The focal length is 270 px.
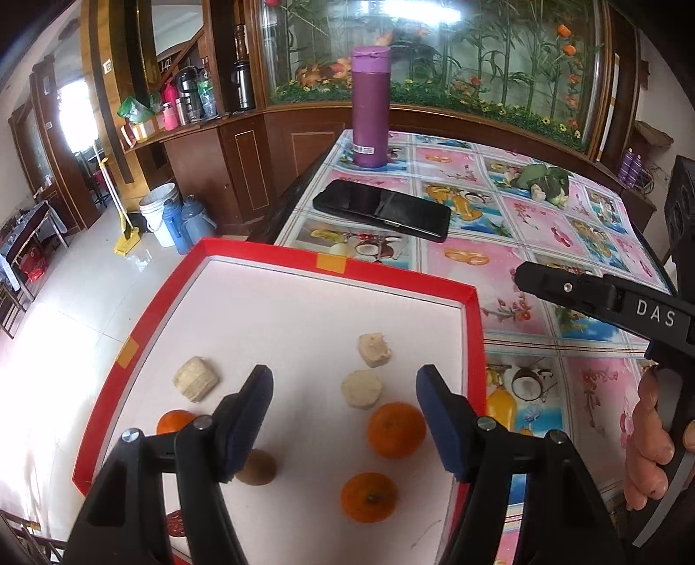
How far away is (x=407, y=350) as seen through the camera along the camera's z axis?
0.649 ft

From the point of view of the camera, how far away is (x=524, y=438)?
2.54 inches

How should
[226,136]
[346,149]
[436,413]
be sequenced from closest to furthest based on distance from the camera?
[436,413], [346,149], [226,136]

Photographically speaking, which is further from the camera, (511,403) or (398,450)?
(511,403)

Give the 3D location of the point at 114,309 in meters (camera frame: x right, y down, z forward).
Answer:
(-1.450, 0.059, 1.232)

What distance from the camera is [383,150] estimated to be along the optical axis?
1.343 ft

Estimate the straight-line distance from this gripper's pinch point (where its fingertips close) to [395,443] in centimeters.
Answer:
5.4

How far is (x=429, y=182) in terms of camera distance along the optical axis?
0.39m

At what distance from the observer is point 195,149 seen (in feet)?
3.66

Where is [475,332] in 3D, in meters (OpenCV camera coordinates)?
(0.101, 0.025, 0.186)

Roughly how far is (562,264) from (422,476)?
0.32m

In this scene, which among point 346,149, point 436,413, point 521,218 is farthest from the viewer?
point 346,149

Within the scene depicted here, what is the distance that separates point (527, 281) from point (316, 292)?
0.17 meters

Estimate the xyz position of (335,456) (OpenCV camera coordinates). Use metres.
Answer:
(-0.005, 0.098, 0.148)

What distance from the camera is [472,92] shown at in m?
0.88

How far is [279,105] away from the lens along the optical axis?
107.7cm

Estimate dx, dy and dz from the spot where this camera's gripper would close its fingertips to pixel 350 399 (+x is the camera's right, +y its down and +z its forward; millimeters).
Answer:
(5, 27, 29)

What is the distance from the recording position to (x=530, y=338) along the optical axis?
0.20 metres

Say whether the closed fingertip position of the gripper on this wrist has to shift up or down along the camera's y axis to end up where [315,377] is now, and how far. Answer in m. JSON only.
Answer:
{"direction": "down", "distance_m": 0.020}

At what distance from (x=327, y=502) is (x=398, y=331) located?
137mm

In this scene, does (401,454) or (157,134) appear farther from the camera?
(157,134)

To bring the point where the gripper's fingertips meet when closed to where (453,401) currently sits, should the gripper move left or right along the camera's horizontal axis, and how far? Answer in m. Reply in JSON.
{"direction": "right", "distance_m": 0.039}

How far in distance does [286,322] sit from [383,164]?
1.180ft

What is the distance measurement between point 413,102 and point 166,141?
1.35 metres

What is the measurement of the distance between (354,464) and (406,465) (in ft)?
0.11

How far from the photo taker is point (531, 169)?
0.38 meters

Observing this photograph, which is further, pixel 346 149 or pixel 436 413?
pixel 346 149
